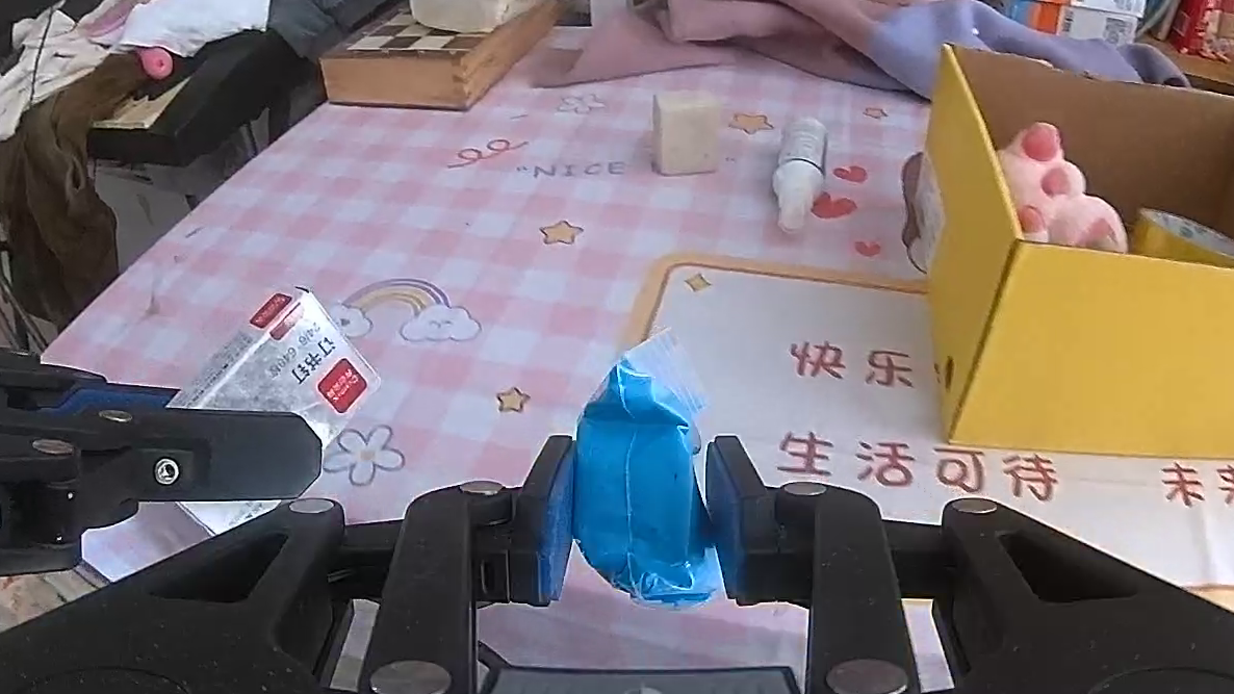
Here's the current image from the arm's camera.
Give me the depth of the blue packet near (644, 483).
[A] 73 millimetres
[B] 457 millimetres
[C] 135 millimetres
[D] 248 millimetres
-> [C]
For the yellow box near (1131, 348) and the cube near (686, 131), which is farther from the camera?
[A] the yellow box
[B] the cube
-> [B]
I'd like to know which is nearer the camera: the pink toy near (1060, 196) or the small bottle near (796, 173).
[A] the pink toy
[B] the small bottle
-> [A]
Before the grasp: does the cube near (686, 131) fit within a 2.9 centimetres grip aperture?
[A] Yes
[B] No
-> [B]
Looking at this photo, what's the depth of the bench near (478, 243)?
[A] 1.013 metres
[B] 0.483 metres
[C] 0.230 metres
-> [B]
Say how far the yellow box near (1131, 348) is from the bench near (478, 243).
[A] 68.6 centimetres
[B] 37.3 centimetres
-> [B]
